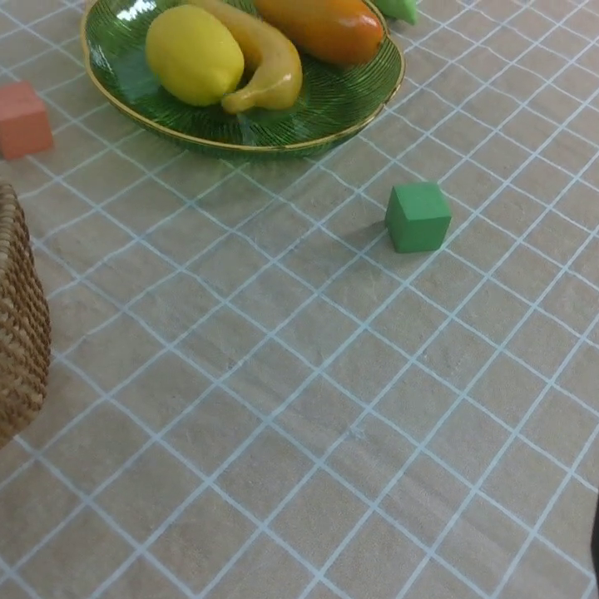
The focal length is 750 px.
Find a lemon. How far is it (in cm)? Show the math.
Position in the image: (195, 56)
Edge pixels: (159, 79), (226, 30)
Apparent size = sqrt((226 - 159)^2 + (79 - 30)^2) = 83 px
Physical size: about 6.4 cm
Distance from the camera = focal length * physical size / apparent size = 750 * 6.4 / 83 = 57.8 cm
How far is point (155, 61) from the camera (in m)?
0.577
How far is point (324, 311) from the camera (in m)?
0.523
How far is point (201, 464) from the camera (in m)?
0.435
